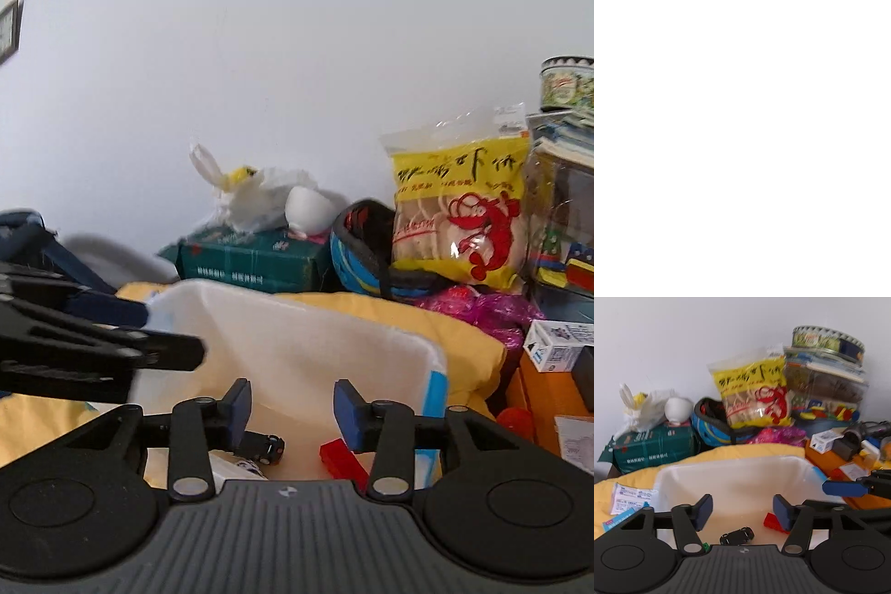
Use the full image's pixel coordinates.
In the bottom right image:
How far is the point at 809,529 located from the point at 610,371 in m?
0.702

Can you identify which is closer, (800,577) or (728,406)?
(800,577)

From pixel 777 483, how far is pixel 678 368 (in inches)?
19.98

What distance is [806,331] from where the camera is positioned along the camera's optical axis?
40.8 cm

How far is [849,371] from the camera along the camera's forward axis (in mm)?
407

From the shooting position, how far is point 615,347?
40.0cm

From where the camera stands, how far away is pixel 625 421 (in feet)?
1.445

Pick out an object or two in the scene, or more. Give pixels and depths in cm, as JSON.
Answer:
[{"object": "tin", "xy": [827, 340], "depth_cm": 37.6}, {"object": "yellow cloth", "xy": [628, 480], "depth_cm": 36.1}, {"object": "yellow snack bag", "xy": [756, 392], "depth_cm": 53.5}, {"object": "blue helmet", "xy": [713, 424], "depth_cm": 50.2}, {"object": "white translucent bin", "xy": [733, 470], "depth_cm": 30.5}, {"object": "green package", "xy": [655, 445], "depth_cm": 46.0}]

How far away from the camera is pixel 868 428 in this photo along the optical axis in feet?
1.544

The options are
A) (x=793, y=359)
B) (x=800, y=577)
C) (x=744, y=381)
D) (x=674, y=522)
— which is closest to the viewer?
(x=800, y=577)

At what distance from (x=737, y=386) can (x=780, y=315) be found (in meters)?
0.337

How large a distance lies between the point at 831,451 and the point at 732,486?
313mm

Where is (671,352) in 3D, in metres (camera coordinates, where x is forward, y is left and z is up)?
(0.501, 0.247, 0.333)

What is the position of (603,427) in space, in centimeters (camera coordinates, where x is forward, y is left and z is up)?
(52.3, 56.9, 8.7)

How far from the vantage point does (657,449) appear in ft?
1.527

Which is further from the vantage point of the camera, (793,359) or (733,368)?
(733,368)

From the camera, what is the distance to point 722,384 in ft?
1.926

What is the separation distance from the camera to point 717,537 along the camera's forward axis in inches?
11.96
